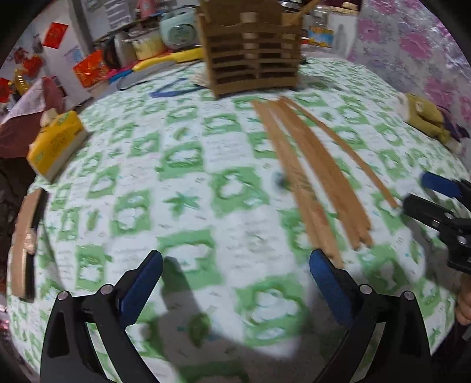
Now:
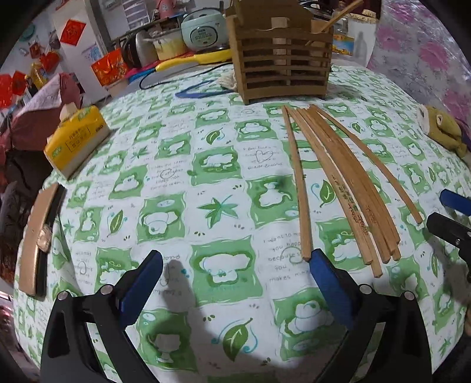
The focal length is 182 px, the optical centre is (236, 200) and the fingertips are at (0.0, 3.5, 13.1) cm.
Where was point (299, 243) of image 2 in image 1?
[259, 231]
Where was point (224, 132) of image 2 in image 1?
[191, 128]
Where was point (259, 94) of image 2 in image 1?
[229, 88]
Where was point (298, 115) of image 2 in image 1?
[266, 106]
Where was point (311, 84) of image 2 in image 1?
[281, 76]
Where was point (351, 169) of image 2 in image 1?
[317, 157]
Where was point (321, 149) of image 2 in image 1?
[287, 138]
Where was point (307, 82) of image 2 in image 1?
[277, 75]
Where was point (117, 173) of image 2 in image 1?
[93, 174]
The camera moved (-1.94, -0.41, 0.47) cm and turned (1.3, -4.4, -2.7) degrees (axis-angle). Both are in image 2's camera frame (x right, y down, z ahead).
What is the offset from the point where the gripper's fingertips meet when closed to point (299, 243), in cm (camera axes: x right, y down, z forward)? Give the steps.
Match in image 1: (259, 231)
Lens distortion: too large to triangulate
Depth by eye ≈ 11.8 cm
Right of the camera ≈ 4.4 cm
Down from the camera ≈ 2.9 cm
Offset = (right, down, depth) − fingertips = (4.4, 2.9, 11.8) − (0.0, 3.5, 13.1) = (4.4, -0.6, -1.3) cm
If I closed now, would that point be between the fingertips? maybe
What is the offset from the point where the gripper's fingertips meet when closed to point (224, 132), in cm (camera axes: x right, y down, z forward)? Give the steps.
Match in image 1: (191, 128)
Lens distortion: too large to triangulate
Depth by eye ≈ 19.7 cm
Right of the camera ≈ -1.3 cm
Down from the camera ≈ -7.8 cm
Offset = (right, down, depth) − fingertips = (-1.3, -7.8, 19.7) − (0.0, 3.5, 13.1) = (-1.3, -11.3, 6.6) cm
If I closed now, would that point be between the fingertips? no
